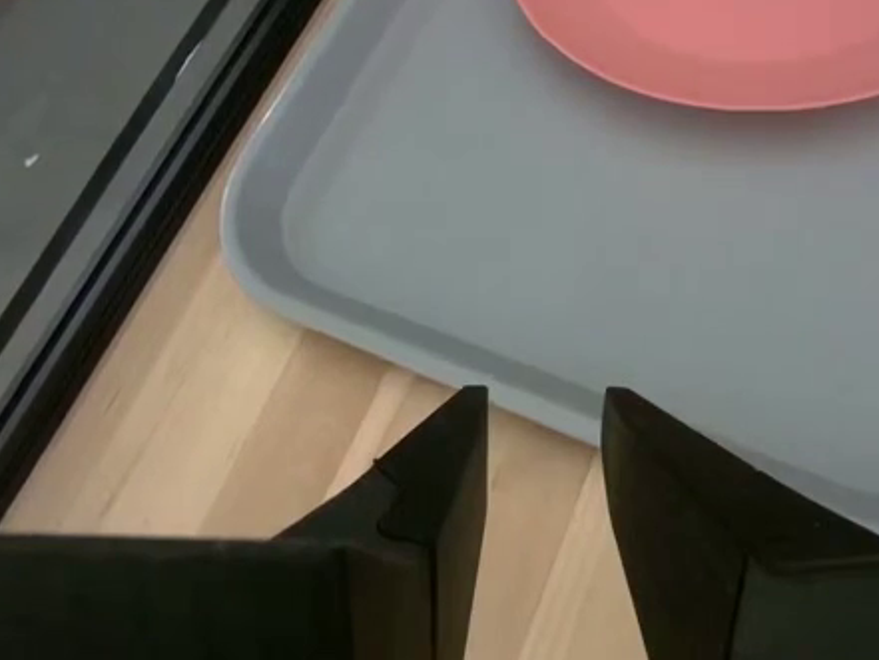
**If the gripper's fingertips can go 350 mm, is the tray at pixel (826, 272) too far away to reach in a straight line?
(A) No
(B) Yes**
A

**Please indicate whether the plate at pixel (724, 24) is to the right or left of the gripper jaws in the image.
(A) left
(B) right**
B

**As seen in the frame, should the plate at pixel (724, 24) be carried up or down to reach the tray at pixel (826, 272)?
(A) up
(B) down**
B

